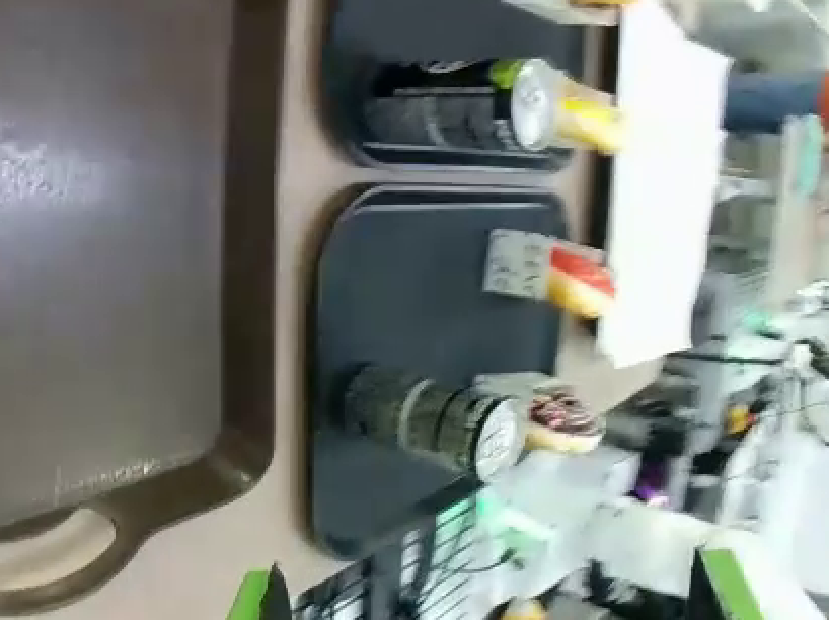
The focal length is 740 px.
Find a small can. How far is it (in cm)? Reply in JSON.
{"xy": [491, 104], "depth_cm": 37.8}
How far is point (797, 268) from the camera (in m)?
2.80
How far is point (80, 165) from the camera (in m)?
0.30
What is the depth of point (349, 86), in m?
0.43
